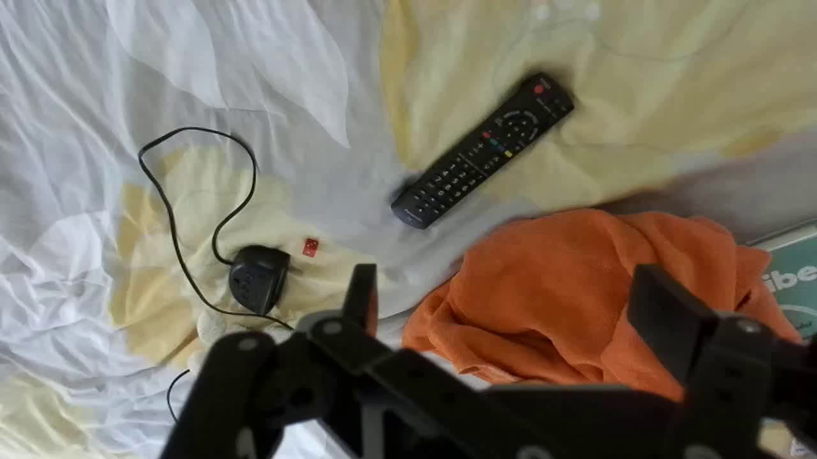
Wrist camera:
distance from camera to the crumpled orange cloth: 17.6 inches
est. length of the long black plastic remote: 8.3 inches
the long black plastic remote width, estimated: 1.9 inches
